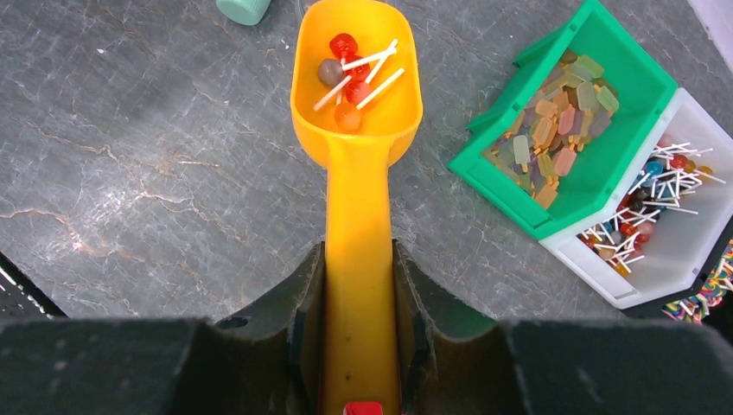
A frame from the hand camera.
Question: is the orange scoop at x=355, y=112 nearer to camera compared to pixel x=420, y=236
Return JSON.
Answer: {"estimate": true}

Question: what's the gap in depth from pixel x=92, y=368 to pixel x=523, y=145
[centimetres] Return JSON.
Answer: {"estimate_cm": 33.6}

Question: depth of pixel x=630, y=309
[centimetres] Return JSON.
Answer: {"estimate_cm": 37.9}

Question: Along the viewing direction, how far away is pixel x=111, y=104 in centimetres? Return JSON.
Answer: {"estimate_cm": 30.9}

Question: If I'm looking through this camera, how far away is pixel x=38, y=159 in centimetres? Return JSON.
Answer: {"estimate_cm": 29.8}

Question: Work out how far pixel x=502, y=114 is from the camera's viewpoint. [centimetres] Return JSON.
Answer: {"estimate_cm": 30.5}

